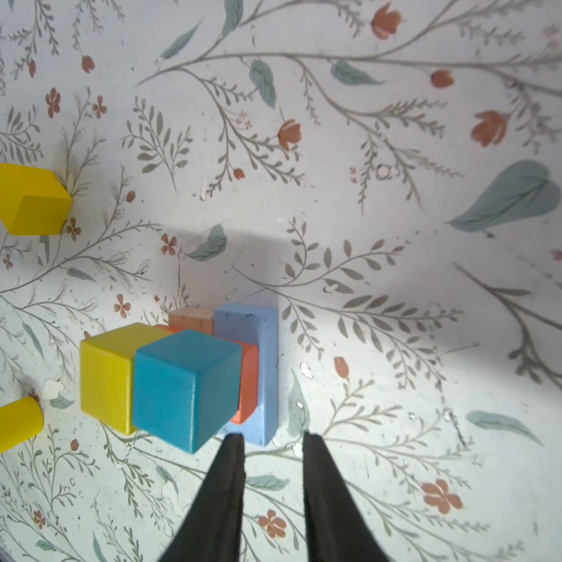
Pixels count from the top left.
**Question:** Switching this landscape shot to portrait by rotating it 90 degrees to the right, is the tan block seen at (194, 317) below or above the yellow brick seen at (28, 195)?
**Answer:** Below.

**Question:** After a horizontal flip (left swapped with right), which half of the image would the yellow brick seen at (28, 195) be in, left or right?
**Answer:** Right.

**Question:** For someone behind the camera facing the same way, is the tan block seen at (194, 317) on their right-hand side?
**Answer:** No.

